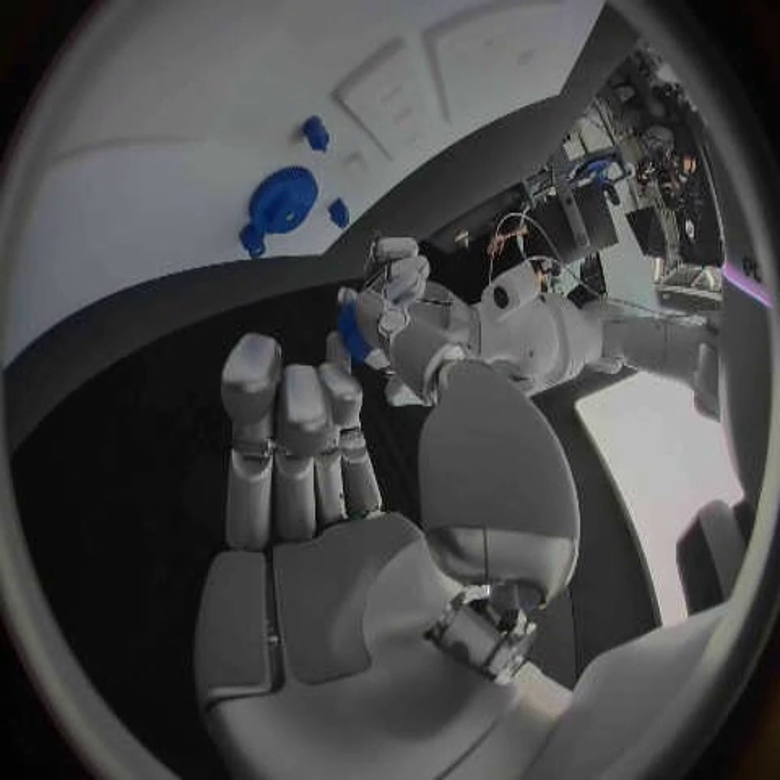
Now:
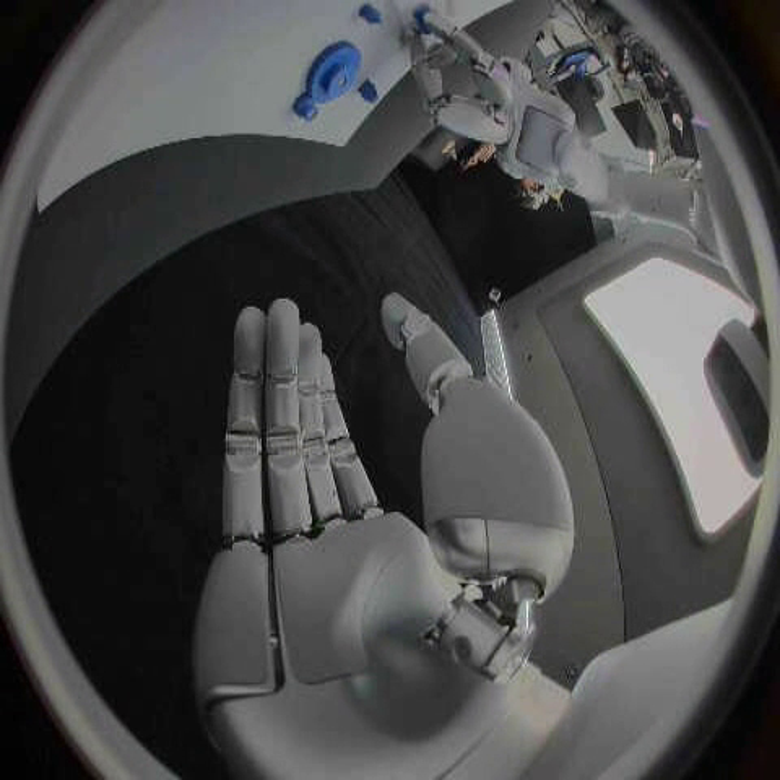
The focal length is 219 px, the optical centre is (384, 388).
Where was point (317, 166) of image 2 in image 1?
[294, 269]
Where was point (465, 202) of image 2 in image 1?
[472, 289]
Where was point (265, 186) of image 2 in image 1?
[230, 293]
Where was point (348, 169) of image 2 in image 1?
[335, 266]
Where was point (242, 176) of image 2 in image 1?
[199, 292]
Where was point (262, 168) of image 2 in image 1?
[221, 282]
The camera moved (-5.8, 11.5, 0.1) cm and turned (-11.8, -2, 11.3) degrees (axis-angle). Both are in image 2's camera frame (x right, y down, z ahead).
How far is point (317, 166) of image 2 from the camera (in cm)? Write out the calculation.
Same point in image 1: (294, 269)
Lens distortion: too large to triangulate
Depth by eye ≈ 29.0 cm
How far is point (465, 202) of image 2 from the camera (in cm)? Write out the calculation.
Same point in image 1: (472, 289)
Lens distortion: too large to triangulate
Depth by eye ≈ 182.5 cm
